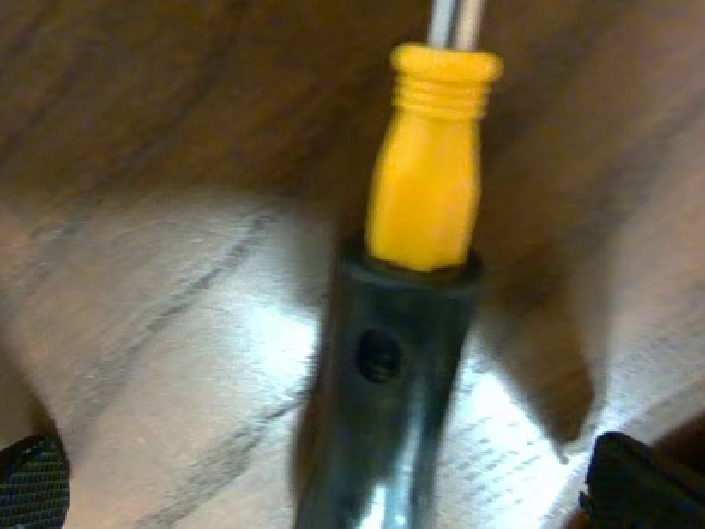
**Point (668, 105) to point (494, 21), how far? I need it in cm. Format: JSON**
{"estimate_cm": 2.6}

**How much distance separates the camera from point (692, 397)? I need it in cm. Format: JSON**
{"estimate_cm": 9.8}

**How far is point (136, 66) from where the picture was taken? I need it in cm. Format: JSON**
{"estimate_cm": 6.4}

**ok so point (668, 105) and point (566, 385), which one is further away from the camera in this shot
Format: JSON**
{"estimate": "point (566, 385)"}

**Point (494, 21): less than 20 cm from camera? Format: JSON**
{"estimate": true}

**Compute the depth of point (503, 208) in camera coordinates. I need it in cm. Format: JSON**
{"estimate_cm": 7.8}

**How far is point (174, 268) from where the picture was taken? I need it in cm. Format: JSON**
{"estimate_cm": 7.7}

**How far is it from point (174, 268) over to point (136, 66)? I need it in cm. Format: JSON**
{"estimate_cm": 2.7}

